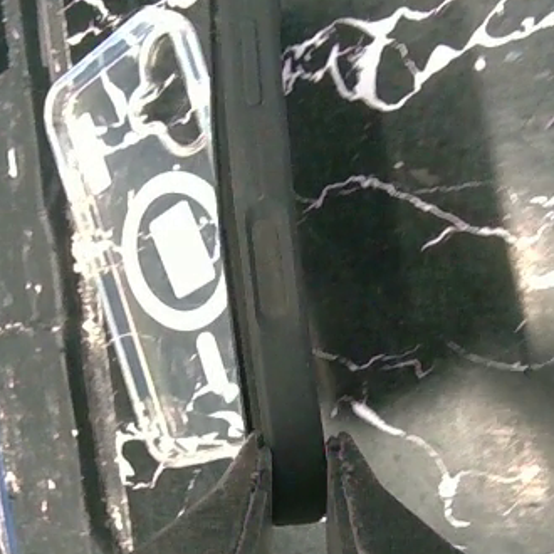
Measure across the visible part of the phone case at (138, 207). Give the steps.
Physical size ≈ 16.5 cm
Edges: (120, 28), (164, 464)
Apparent size = √((164 - 120)² + (464 - 28)²) = 438 px
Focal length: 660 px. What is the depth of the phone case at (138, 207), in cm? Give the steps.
Depth = focal length × physical size / apparent size = 660 × 16.5 / 438 = 24.9 cm
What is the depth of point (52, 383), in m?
0.305
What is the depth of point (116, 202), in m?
0.252
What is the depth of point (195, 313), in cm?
24.1
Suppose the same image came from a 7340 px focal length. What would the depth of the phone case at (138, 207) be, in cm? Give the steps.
Depth = focal length × physical size / apparent size = 7340 × 16.5 / 438 = 276.5 cm
